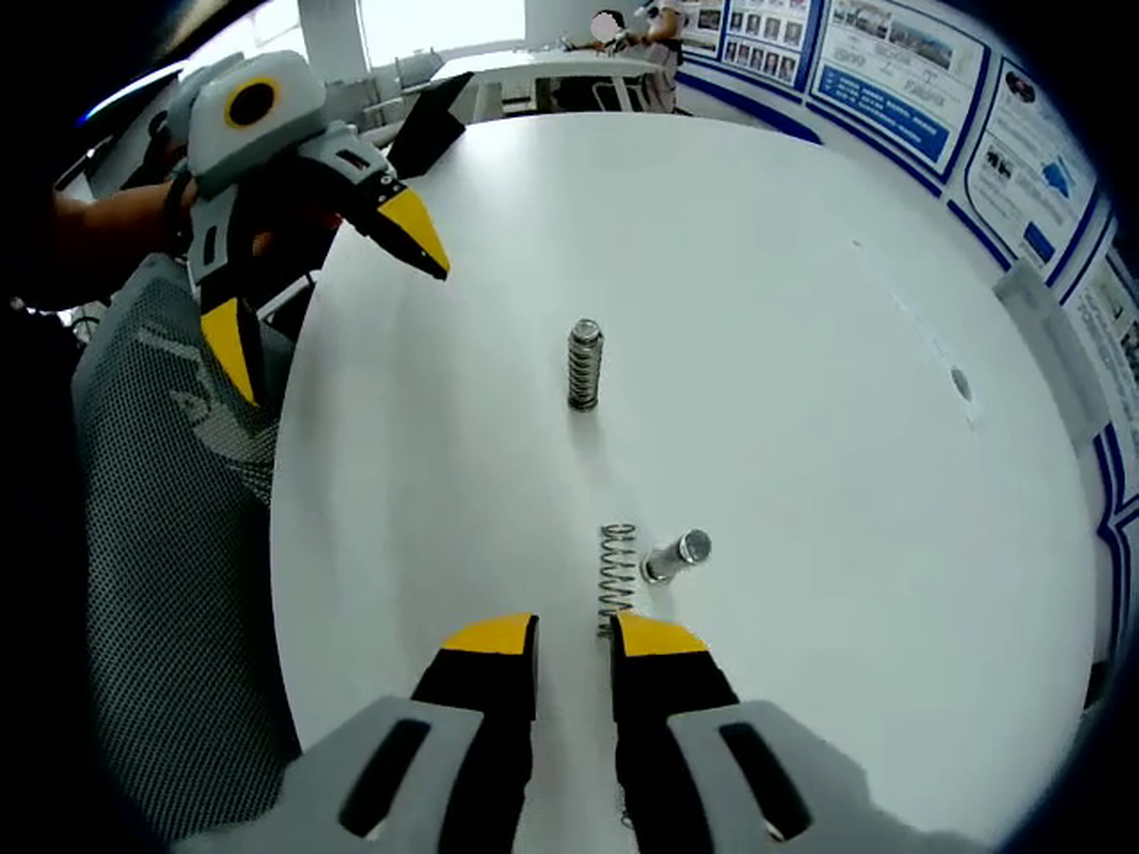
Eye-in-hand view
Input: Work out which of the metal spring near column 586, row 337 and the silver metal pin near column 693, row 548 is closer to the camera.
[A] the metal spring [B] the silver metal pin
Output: [B]
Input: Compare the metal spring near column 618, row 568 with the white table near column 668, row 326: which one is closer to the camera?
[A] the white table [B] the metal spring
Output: [B]
